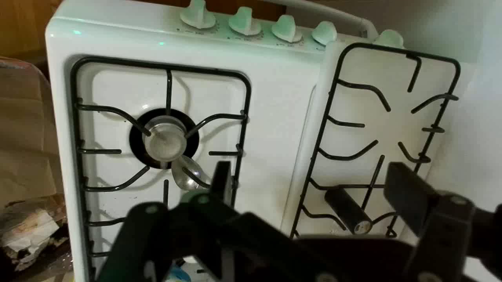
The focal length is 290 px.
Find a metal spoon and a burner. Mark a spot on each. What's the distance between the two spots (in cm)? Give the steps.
Metal spoon: at (187, 183), depth ≈ 44.6 cm
Burner: at (157, 112), depth ≈ 41.3 cm
Gap across the image ≈ 11.2 cm
Depth gap = 44.6 − 41.3 = 3.3 cm
Total distance = √(gap across the image² + depth gap²) = √(11.2² + 3.3²) = 11.7 cm
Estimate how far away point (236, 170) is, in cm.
47.1
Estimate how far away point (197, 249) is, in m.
0.12
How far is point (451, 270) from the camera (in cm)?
7.1
